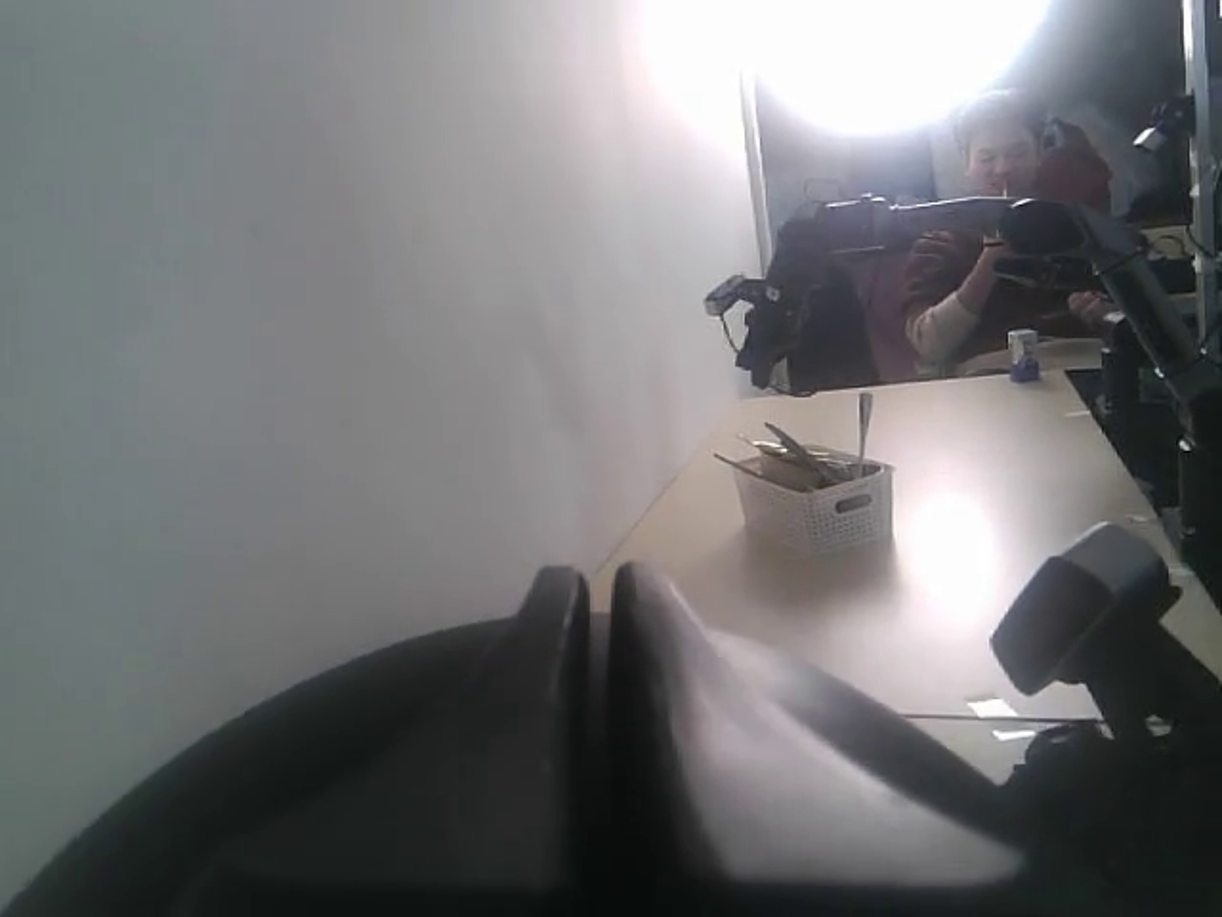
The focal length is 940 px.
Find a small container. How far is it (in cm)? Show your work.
Position in the image: (1024, 342)
Endpoints: (1022, 329), (1025, 380)
Apparent size = sqrt((1025 - 1022)**2 + (380 - 329)**2) = 51 px
True size ~ 8.6 cm
Distance = focal length * true size / apparent size = 940 * 8.6 / 51 = 158.5 cm
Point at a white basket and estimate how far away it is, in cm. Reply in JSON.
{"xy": [837, 516], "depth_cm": 102.5}
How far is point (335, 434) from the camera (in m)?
0.69
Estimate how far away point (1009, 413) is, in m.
1.39
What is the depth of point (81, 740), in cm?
48.9
